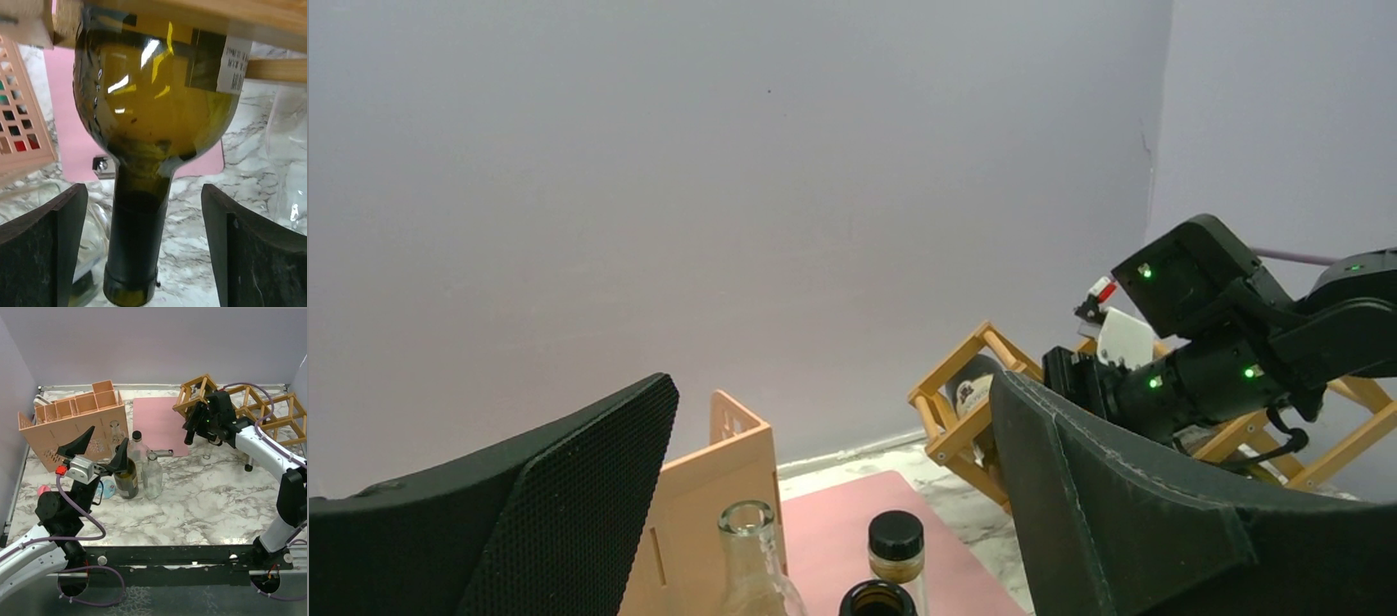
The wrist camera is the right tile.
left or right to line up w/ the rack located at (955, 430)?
From what I can see, right.
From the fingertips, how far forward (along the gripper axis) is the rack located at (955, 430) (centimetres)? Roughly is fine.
16 centimetres more.
